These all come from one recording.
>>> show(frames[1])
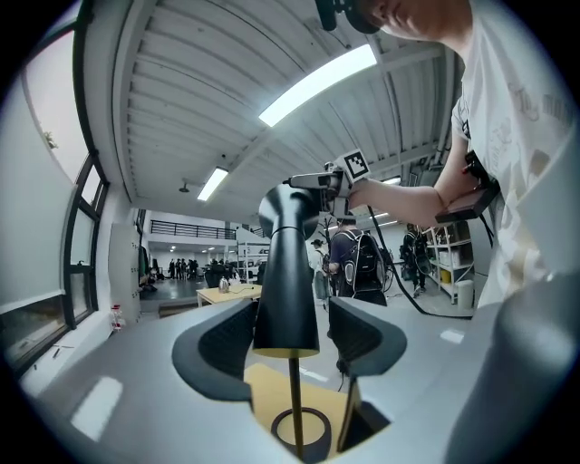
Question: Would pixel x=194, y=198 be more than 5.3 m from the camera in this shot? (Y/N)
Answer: N.

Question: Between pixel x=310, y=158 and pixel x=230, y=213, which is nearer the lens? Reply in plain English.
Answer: When pixel x=230, y=213 and pixel x=310, y=158 are compared by distance to the camera, the closer is pixel x=310, y=158.

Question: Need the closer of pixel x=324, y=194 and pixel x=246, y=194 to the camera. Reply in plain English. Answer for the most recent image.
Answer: Of pixel x=324, y=194 and pixel x=246, y=194, the lower depth value goes to pixel x=324, y=194.

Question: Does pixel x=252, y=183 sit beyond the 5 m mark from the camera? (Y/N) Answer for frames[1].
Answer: N.

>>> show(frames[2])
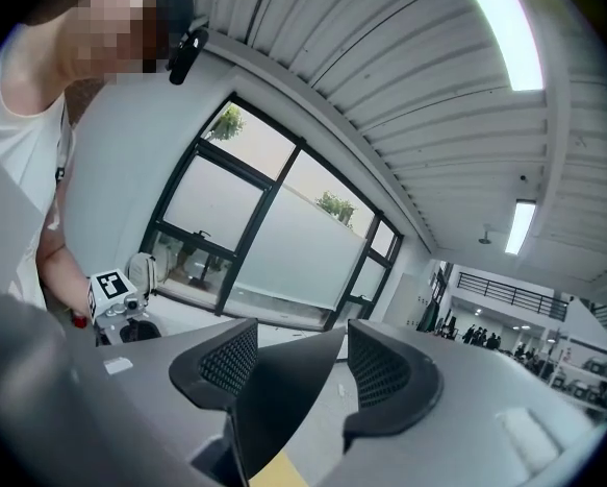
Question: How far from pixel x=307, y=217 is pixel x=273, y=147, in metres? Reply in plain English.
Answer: Measured point to point, pixel x=273, y=147 and pixel x=307, y=217 are 0.90 m apart.

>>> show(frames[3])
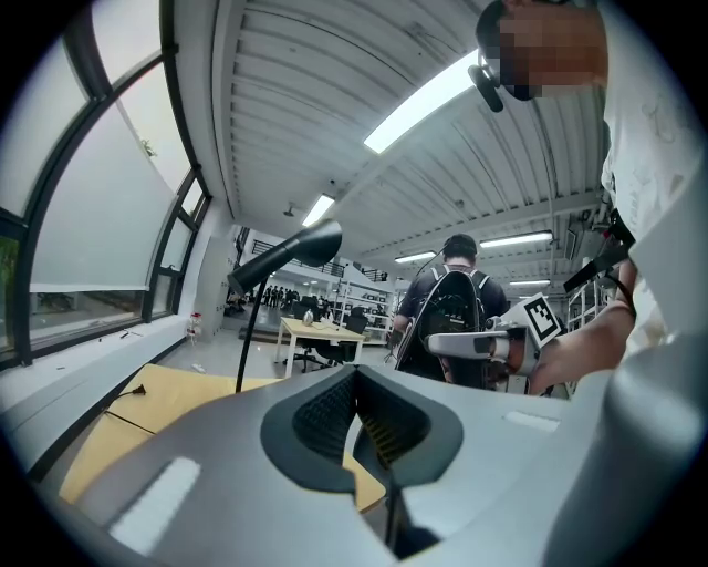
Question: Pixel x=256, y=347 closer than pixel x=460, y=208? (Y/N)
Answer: N.

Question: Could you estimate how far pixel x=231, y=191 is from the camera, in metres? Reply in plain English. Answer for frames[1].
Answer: The range from the camera to pixel x=231, y=191 is 3.12 m.

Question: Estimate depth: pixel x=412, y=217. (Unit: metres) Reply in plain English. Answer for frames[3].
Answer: Looking through the camera, pixel x=412, y=217 is about 2.90 m away.

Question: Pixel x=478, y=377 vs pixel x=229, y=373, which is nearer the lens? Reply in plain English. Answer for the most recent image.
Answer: Depth-wise, of pixel x=478, y=377 and pixel x=229, y=373, the nearer is pixel x=478, y=377.

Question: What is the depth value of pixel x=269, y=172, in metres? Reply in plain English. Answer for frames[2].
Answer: Pixel x=269, y=172 lies at roughly 1.60 m from the camera.

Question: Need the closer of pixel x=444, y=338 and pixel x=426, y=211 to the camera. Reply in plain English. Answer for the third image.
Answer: Of the two, pixel x=444, y=338 and pixel x=426, y=211, the one nearest the camera is pixel x=444, y=338.

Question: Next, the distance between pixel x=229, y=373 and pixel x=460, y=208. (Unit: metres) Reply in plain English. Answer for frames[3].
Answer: The distance from pixel x=229, y=373 to pixel x=460, y=208 is 4.10 m.

